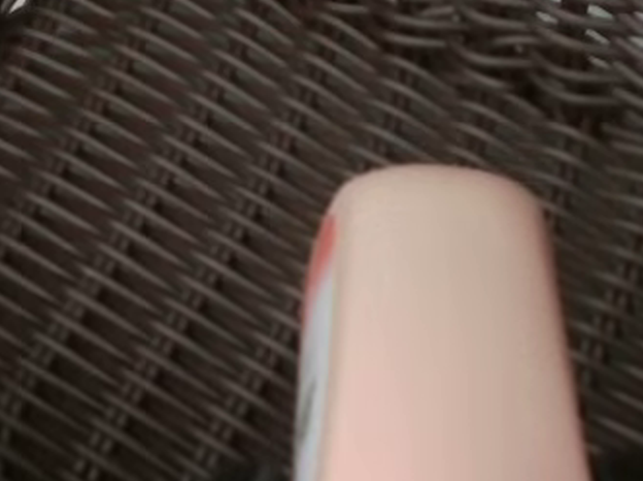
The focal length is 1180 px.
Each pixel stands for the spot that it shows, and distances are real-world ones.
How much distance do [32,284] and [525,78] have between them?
0.376ft

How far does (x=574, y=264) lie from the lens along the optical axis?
0.241 m

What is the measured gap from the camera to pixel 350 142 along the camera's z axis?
0.847 feet

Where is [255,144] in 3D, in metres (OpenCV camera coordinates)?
(-0.015, -0.021, 0.262)

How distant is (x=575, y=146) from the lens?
249 mm

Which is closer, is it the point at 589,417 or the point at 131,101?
the point at 589,417

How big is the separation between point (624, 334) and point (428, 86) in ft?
0.227

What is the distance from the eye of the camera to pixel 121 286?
25.6 cm

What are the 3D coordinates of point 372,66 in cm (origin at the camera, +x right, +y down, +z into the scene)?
(1.1, -3.9, 26.2)

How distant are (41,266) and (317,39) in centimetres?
7.8

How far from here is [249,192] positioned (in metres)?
0.258

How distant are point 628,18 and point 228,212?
3.68 inches

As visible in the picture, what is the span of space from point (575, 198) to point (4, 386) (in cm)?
12.5

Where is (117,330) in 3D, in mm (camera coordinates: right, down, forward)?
(-43, 19, 253)

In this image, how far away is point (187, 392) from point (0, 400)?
0.039m

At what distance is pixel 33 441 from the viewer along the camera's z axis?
24.7 centimetres

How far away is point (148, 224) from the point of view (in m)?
0.260

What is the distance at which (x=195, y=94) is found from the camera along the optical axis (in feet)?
0.882

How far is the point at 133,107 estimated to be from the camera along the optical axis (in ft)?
0.883
